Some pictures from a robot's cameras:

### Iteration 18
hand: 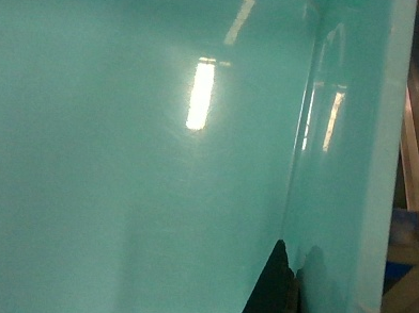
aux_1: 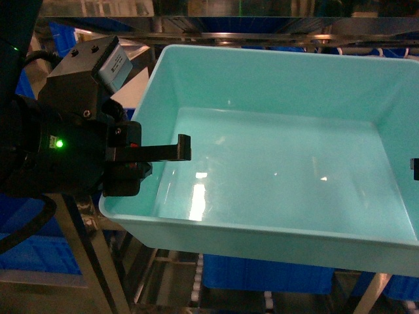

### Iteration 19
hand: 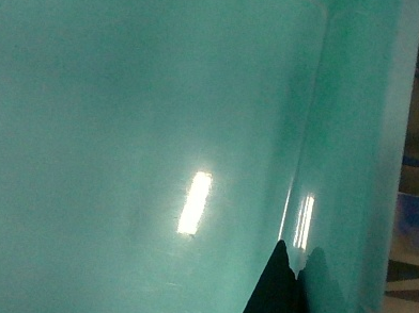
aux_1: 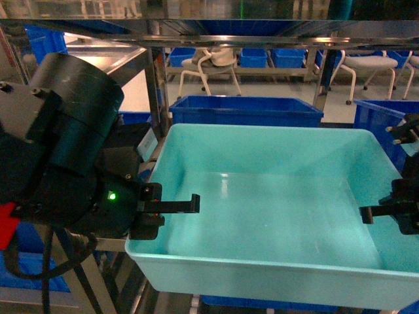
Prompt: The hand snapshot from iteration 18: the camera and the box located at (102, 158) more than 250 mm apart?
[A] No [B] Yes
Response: A

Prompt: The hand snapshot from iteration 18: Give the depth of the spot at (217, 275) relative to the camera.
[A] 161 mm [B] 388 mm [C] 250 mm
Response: A

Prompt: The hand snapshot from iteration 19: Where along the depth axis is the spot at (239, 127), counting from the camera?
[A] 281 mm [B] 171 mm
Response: B

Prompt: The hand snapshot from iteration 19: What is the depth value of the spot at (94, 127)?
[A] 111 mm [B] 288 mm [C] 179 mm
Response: C

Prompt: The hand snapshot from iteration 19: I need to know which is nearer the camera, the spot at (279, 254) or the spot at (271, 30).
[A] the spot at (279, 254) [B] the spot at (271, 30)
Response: A

